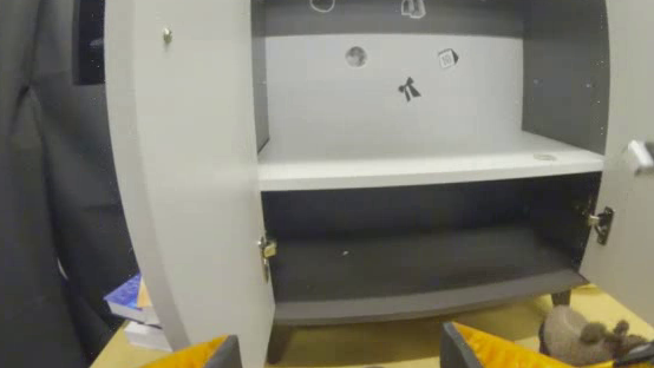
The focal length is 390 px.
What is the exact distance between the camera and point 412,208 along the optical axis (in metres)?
0.640

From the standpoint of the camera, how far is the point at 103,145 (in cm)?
67.8

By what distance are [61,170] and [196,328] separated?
27.51 inches

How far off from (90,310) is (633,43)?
46.67 inches

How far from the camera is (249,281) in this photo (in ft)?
1.118

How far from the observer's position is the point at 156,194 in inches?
6.33

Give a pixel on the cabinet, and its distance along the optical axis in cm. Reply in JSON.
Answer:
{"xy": [398, 74], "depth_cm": 57.6}

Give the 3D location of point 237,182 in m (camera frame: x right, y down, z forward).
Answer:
(-0.077, -0.001, 0.318)

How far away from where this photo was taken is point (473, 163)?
1.367 feet

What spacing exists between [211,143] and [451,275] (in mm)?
414

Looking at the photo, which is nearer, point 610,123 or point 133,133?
point 133,133

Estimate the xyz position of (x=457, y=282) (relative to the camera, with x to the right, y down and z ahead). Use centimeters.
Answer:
(18.3, 16.1, 49.6)

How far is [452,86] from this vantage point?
22.96 inches

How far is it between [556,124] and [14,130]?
1.047m

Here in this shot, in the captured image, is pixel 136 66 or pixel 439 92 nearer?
pixel 136 66

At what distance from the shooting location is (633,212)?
13.22 inches

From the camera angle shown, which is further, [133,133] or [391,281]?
[391,281]

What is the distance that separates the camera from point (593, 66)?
0.389 metres
